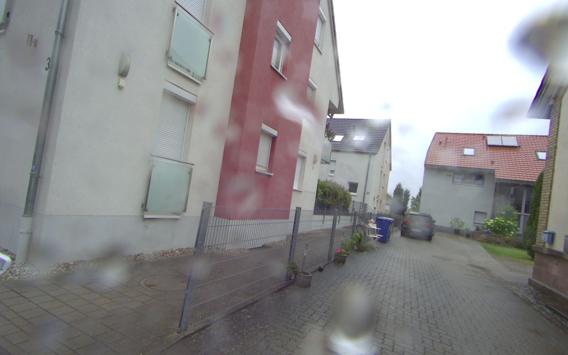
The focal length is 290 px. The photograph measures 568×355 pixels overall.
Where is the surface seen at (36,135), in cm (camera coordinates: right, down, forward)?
(-377, -73, 443)

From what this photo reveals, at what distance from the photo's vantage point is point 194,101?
20.8 ft

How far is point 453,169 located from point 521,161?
5.11 meters

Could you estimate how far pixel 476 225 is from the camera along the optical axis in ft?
82.6

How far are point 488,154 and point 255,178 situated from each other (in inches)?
1060

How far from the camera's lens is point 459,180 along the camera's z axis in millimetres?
26385

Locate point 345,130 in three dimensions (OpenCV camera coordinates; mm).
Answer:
(6094, -5266, 29309)

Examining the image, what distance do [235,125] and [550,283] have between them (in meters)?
9.02

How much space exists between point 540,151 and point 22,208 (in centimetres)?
3374

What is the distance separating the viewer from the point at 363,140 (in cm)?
3043

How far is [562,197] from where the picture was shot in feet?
25.2

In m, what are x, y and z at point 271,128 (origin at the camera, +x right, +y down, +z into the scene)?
(-0.39, -1.56, 8.30)

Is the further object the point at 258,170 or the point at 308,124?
the point at 308,124

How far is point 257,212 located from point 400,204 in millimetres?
30252

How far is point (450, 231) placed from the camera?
2604cm

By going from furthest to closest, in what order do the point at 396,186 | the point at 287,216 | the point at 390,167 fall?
the point at 396,186
the point at 390,167
the point at 287,216

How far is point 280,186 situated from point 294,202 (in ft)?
8.01

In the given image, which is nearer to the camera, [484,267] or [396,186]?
[484,267]

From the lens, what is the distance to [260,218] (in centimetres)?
831

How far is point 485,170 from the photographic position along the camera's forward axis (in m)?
24.8

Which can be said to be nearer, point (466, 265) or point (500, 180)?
point (466, 265)

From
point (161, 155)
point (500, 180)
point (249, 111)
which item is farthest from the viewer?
point (500, 180)

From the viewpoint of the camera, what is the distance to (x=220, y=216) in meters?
7.24
